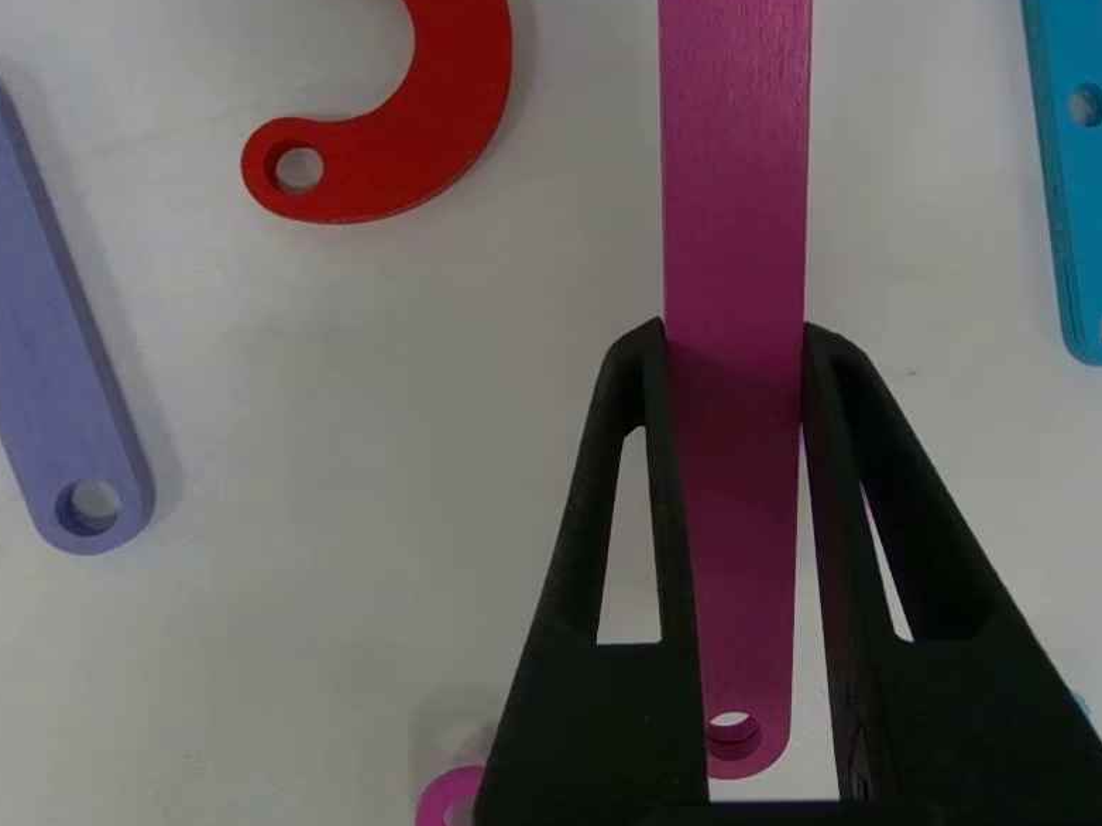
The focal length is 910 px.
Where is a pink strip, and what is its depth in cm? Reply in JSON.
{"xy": [737, 146], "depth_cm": 11.2}
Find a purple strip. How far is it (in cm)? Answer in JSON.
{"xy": [10, 300], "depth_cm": 15.4}
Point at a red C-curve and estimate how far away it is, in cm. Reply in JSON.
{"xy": [462, 58], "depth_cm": 17.0}
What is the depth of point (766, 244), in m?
0.116
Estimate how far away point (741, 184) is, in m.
0.114
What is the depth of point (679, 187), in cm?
11.4
